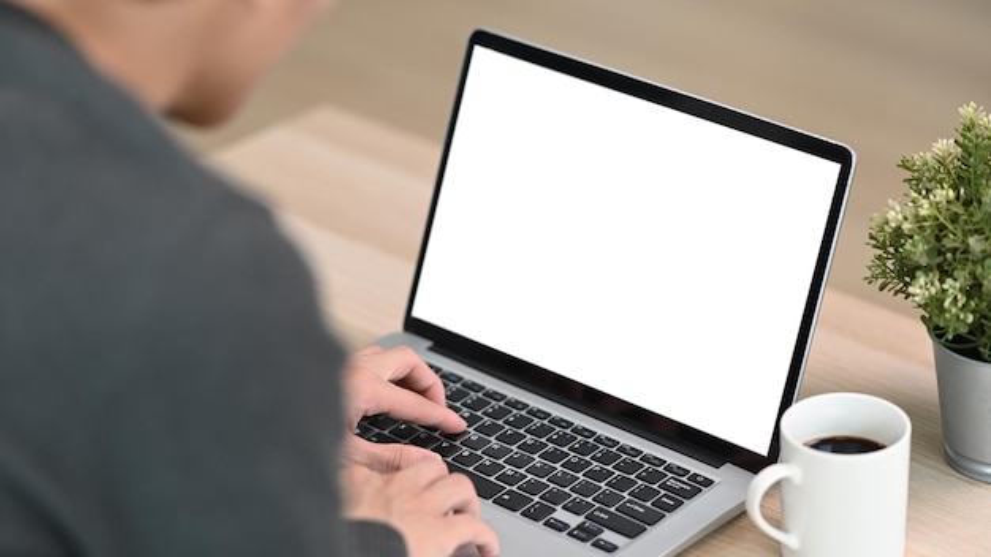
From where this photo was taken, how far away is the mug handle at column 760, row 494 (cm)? 142.0 cm.
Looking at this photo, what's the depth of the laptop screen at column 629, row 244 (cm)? 161.2 cm.
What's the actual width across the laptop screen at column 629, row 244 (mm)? 283 mm.
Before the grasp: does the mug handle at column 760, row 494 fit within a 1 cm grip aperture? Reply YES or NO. NO.
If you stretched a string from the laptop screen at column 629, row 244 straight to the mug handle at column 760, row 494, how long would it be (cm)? 25.8 cm.
